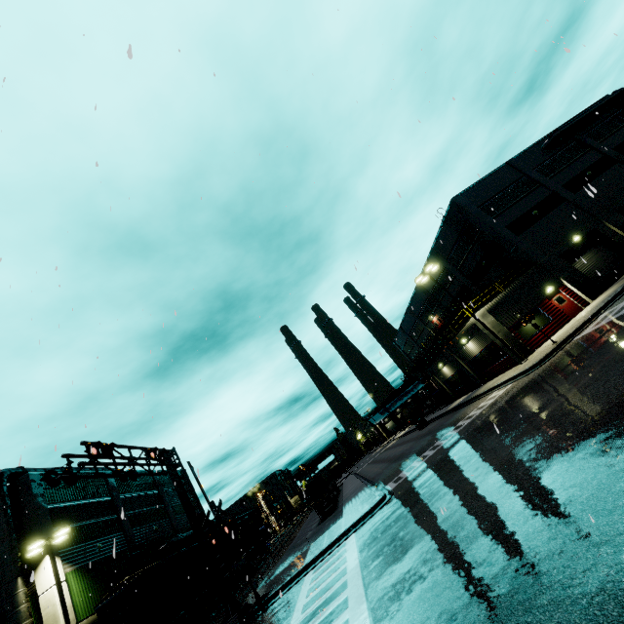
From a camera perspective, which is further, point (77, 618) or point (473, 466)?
point (77, 618)

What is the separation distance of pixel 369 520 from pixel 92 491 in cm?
2496

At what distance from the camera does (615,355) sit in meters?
10.1

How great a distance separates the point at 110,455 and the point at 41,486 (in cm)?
1635

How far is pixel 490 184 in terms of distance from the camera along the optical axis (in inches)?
1252

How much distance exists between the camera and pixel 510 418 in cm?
1274

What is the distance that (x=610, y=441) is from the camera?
589cm

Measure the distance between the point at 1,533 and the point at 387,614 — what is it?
84.8 feet

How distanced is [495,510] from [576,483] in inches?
76.0

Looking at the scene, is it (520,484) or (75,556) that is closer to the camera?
(520,484)

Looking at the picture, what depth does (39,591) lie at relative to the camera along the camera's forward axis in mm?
18984

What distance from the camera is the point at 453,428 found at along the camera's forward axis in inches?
846

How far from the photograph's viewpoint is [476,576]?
5.22 metres

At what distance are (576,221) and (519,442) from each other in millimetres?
29315

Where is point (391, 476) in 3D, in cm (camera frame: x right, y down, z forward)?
(586, 1211, 2300)

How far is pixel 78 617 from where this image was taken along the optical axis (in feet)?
63.7

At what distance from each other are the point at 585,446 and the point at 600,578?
12.2ft

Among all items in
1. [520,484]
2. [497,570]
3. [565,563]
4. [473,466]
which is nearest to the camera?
[565,563]

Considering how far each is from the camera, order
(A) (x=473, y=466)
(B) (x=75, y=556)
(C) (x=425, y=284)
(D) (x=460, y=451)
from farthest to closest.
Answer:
(C) (x=425, y=284) > (B) (x=75, y=556) > (D) (x=460, y=451) > (A) (x=473, y=466)

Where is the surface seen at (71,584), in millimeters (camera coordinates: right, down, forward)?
(-15635, 17728, 20297)

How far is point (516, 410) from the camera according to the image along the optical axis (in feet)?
43.2

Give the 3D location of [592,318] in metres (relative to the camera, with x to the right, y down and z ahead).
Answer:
(17.20, 0.39, 19.14)

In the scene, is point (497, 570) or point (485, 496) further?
point (485, 496)
